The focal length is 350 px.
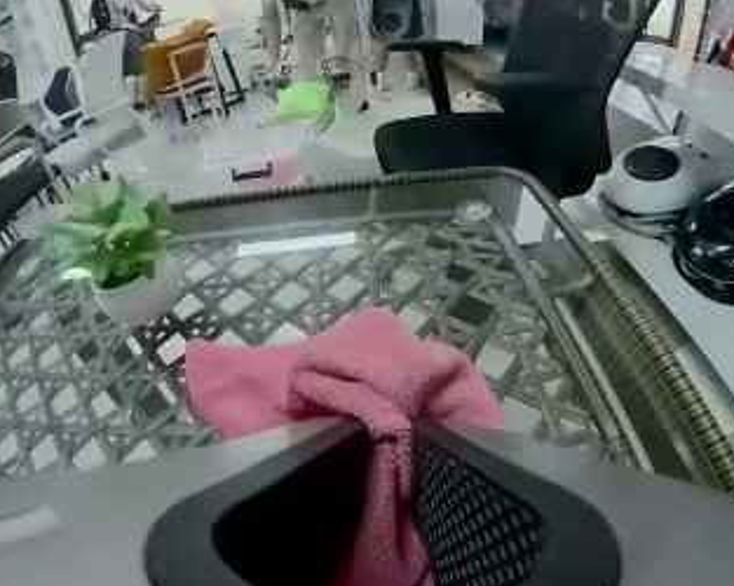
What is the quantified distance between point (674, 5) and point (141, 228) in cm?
667.6

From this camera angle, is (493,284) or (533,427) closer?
(533,427)

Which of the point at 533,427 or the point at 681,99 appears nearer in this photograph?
the point at 533,427

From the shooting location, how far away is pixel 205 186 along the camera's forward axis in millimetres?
1931

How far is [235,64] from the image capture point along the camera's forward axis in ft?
10.013

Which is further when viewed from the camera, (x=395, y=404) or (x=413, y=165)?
(x=413, y=165)

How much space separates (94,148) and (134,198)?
1.691 meters

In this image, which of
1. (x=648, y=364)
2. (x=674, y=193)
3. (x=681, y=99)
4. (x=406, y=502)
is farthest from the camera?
(x=674, y=193)

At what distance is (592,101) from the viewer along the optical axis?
0.618 m

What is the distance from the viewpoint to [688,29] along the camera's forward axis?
302.1 cm

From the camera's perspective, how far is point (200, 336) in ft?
0.802

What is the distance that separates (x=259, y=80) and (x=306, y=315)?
4141 millimetres

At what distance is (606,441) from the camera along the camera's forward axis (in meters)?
0.161

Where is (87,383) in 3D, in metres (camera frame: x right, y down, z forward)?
(-0.200, 0.069, 0.220)

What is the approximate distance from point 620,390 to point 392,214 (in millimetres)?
231

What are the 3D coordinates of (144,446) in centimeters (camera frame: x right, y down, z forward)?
(-13.2, 9.4, 18.9)

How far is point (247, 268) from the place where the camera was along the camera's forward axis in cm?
29.0

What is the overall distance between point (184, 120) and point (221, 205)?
321.3 centimetres

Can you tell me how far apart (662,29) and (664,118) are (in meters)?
4.788

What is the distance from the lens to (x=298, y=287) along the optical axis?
0.884 ft

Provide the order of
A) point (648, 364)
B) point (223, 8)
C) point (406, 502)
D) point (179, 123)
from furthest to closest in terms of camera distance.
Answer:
point (223, 8) → point (179, 123) → point (648, 364) → point (406, 502)

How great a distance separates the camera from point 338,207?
1.092 feet

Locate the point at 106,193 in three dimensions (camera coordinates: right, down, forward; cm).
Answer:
(-17.3, -6.1, 20.1)
